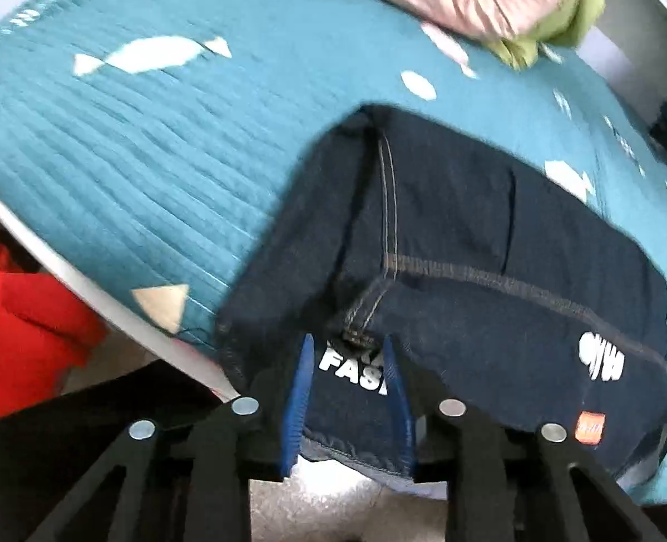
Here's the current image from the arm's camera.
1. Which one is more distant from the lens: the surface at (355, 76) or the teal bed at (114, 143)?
That's the surface at (355, 76).
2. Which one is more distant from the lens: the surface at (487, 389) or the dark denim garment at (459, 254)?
That's the dark denim garment at (459, 254).
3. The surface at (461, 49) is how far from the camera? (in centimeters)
Around 42.9 centimeters.
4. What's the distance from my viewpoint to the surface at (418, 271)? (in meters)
It's 0.211 meters away.
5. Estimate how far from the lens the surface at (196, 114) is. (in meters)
That's 0.241 meters.
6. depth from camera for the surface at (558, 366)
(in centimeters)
Its depth is about 20.9 centimeters.
